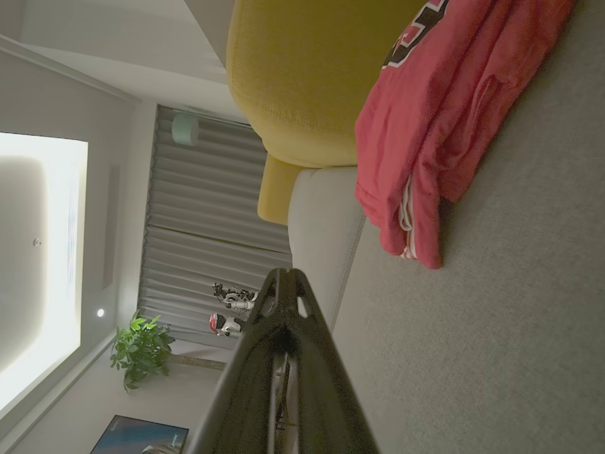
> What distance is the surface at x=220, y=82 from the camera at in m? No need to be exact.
1.9 m
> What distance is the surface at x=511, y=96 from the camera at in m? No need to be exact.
0.2 m
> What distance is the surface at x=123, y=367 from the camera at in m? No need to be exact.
3.2 m
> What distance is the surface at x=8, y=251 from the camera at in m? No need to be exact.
2.2 m
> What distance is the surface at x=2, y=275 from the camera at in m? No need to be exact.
2.2 m
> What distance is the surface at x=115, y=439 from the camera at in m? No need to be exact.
2.4 m
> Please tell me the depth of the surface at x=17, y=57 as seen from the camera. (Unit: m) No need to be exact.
2.0 m
